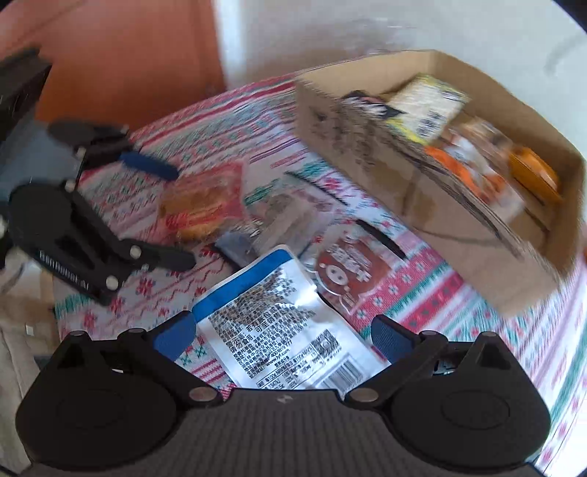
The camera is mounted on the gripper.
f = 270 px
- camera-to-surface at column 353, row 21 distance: 0.374 m.
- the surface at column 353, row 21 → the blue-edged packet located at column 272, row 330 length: 0.551 m.
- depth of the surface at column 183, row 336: 0.111 m.
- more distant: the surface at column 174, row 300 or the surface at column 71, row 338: The surface at column 174, row 300.
